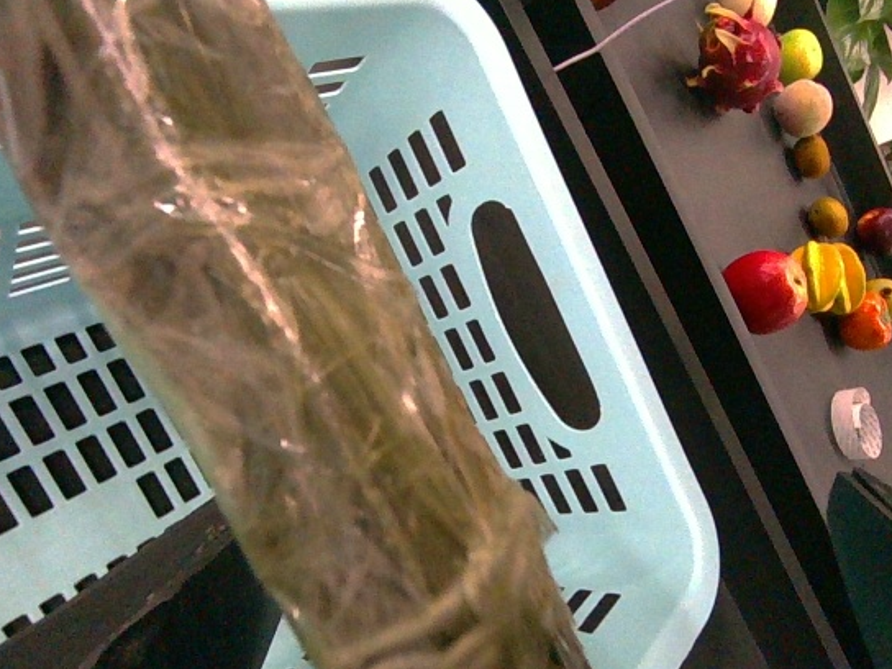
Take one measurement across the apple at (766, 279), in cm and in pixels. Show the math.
Real size ≈ 9.3 cm
Edge pixels: (753, 252), (787, 325)
Size in the image = sqrt((787 - 753)^2 + (325 - 252)^2) = 81 px
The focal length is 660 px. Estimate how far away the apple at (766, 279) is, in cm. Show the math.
Depth = focal length * real size / size in the image = 660 * 9.3 / 81 = 75.8 cm
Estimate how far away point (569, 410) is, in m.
0.304
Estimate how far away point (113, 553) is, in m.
0.299
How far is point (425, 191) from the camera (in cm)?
29.1
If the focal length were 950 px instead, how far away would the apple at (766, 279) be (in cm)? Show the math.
Depth = focal length * real size / size in the image = 950 * 9.3 / 81 = 109.1 cm
